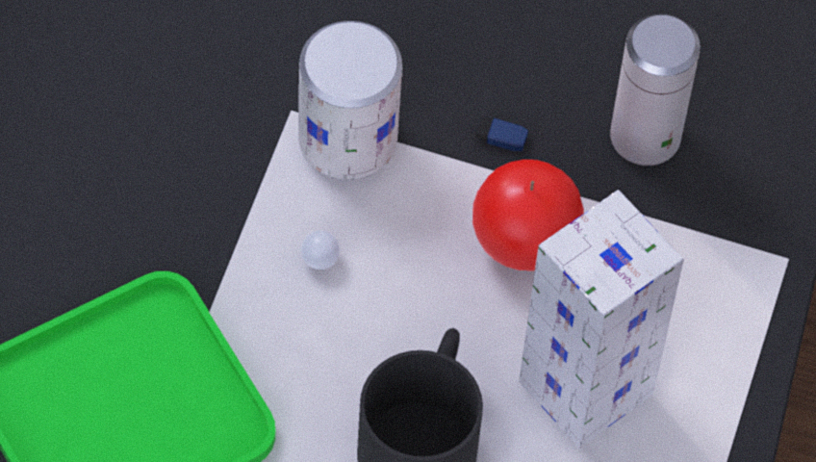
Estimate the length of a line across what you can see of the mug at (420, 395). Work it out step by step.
Real size ≈ 8.3 cm
Edge pixels: (361, 395), (481, 395)
Size in pixels = 481 - 361 = 120 px
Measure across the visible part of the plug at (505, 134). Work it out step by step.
Real size ≈ 3.7 cm
Edge pixels: (479, 127), (526, 141)
Size in pixels = √((526 - 479)² + (141 - 127)²) = 49 px
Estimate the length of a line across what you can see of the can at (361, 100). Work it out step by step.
Real size ≈ 7.3 cm
Edge pixels: (298, 99), (399, 101)
Size in pixels = √((399 - 298)² + (101 - 99)²) = 101 px
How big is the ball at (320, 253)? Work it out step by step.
Real size ≈ 2.8 cm
Edge pixels: (320, 230), (320, 269)
Size in pixels = 269 - 230 = 39 px
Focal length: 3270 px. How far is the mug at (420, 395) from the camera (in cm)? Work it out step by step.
Distance = focal length × real size / size in pixels = 3270 × 8.3 / 120 = 226.2 cm
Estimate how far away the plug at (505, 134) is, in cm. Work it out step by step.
Distance = focal length × real size / size in pixels = 3270 × 3.7 / 49 = 246.9 cm
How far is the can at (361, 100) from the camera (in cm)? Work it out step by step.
Distance = focal length × real size / size in pixels = 3270 × 7.3 / 101 = 236.3 cm
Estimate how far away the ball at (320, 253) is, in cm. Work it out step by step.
Distance = focal length × real size / size in pixels = 3270 × 2.8 / 39 = 234.8 cm
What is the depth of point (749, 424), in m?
2.349
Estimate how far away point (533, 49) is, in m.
2.500
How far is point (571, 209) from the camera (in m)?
2.357
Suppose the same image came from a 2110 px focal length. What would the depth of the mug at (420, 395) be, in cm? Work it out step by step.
Distance = focal length × real size / size in pixels = 2110 × 8.3 / 120 = 145.9 cm
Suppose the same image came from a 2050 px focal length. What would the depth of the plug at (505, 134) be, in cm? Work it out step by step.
Distance = focal length × real size / size in pixels = 2050 × 3.7 / 49 = 154.8 cm
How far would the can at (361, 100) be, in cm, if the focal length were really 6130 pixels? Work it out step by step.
Distance = focal length × real size / size in pixels = 6130 × 7.3 / 101 = 443.1 cm
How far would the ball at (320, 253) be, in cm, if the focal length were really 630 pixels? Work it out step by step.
Distance = focal length × real size / size in pixels = 630 × 2.8 / 39 = 45.2 cm
